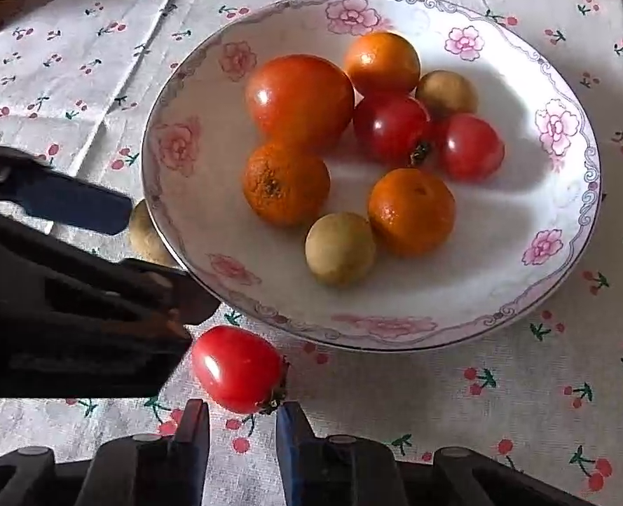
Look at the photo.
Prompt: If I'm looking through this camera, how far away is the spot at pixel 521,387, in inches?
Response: Close to 7.0 in.

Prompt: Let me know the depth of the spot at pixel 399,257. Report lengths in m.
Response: I'd say 0.194 m.

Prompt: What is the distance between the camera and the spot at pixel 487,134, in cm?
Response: It's 19.7 cm away.

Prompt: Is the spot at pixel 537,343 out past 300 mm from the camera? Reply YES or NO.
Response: NO.

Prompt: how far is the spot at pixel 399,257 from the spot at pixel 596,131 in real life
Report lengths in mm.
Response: Roughly 136 mm in a straight line.

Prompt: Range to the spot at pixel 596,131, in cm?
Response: Close to 23.3 cm.

